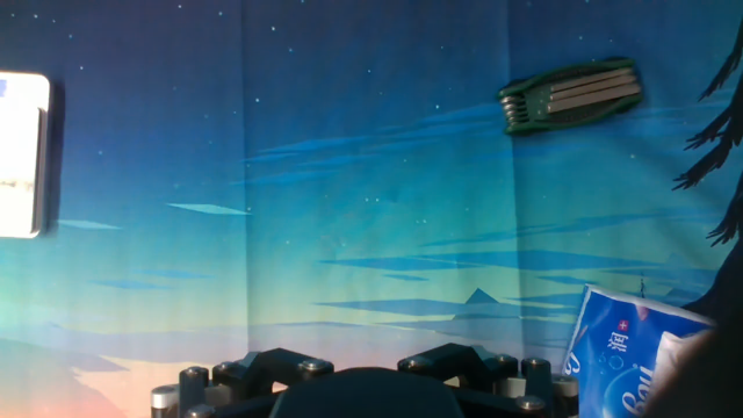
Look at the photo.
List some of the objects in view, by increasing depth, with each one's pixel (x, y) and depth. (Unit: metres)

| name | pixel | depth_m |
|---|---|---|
| blue tissue packet | [617, 337] | 0.381 |
| white rectangular box | [24, 99] | 0.403 |
| green hex key set | [575, 95] | 0.405 |

